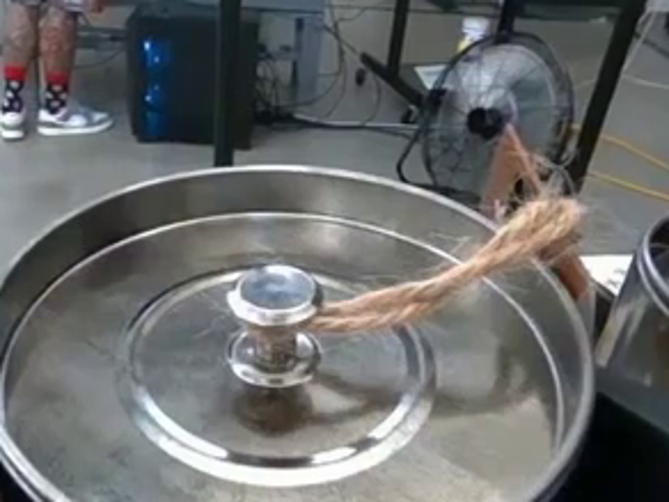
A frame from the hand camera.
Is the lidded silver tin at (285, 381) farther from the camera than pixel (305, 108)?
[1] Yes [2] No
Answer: [2] No
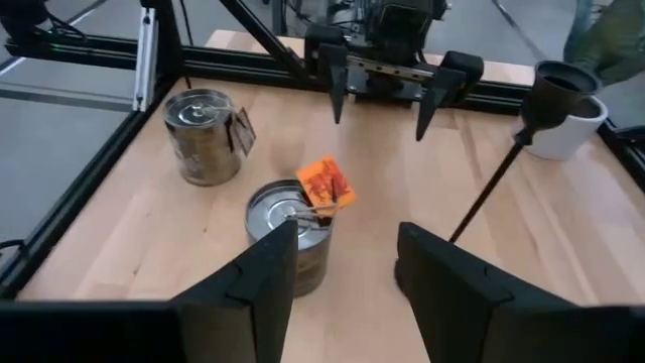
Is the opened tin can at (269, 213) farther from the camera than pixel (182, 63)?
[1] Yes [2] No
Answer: [2] No
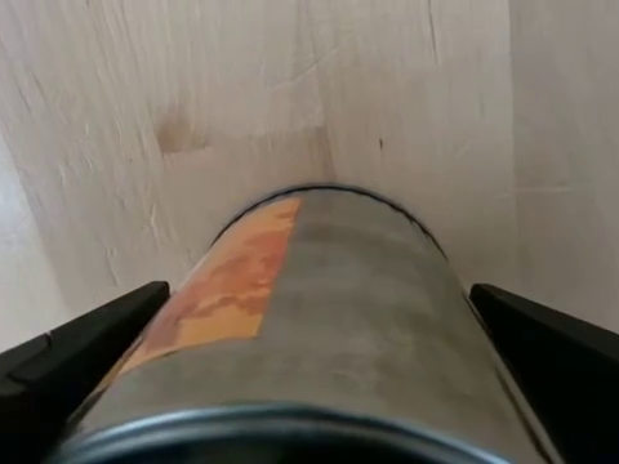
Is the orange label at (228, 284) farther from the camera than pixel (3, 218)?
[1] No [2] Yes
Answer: [1] No
